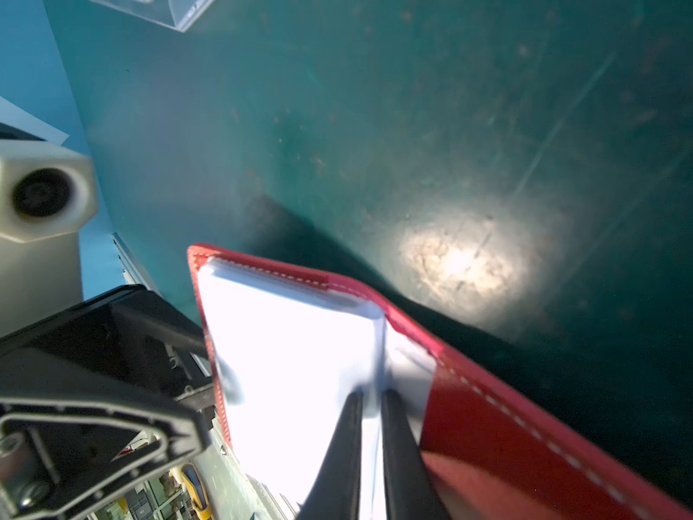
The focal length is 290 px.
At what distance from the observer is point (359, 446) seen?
81 millimetres

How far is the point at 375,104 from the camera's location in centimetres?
7.0

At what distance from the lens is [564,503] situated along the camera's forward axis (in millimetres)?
59

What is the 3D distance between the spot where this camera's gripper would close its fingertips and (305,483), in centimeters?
5.0

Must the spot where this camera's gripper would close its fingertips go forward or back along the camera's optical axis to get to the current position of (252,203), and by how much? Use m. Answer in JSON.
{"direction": "forward", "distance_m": 0.031}

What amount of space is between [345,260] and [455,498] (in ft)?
0.229

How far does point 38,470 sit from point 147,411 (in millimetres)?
54

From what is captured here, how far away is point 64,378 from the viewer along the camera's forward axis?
120mm

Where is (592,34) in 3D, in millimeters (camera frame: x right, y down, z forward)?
(37, -31, 39)

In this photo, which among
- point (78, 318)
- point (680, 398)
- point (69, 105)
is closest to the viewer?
point (680, 398)

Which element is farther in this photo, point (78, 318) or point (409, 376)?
point (78, 318)

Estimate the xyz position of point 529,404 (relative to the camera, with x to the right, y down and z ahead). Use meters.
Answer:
(0.039, 0.028, 0.060)

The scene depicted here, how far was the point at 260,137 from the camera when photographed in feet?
0.360

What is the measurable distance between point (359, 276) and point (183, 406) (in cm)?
8.7

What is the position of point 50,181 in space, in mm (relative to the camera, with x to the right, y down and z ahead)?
(-110, -27, 116)

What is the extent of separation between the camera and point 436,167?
0.063 meters

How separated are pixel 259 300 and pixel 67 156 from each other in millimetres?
88

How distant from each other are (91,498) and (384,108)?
0.579 ft

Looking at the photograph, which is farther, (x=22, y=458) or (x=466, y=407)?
(x=22, y=458)

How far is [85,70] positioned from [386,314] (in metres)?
0.412

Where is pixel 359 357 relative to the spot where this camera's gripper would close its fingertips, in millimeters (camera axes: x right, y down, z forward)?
(-3, -21, -11)

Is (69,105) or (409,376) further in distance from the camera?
(69,105)

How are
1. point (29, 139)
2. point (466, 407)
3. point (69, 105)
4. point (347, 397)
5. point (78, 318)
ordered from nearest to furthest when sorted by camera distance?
point (466, 407), point (347, 397), point (29, 139), point (78, 318), point (69, 105)

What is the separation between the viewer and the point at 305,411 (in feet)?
0.352

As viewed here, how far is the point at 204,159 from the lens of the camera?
0.151 meters

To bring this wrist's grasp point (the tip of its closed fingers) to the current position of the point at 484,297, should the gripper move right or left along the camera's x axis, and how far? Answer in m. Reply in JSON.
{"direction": "right", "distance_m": 0.024}

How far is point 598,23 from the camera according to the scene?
39 millimetres
